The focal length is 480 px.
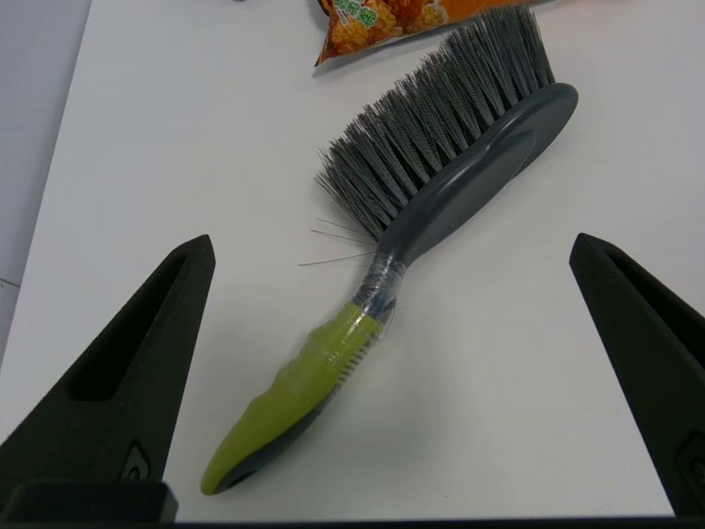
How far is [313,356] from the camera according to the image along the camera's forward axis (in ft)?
0.727

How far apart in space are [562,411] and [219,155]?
10.44 inches

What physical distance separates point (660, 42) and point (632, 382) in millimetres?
270

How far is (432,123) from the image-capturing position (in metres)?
0.236

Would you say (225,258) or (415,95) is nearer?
(415,95)

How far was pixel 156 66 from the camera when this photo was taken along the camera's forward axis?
0.397m

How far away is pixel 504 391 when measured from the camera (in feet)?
0.718

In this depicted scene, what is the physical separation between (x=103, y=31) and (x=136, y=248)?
253 mm

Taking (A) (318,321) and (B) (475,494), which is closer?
(B) (475,494)

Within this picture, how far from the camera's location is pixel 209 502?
235 mm

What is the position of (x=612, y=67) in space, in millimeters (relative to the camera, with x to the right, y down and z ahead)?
(154, -117, 277)

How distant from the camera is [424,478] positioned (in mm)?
213

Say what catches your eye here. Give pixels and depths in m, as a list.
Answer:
- brush (452, 168): 0.226 m

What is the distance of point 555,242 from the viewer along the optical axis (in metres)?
0.242

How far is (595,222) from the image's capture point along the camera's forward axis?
241 millimetres

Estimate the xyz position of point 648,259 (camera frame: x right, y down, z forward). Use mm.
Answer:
(144, -2, 225)

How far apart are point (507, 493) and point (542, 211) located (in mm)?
141

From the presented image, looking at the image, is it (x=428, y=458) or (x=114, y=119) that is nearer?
(x=428, y=458)
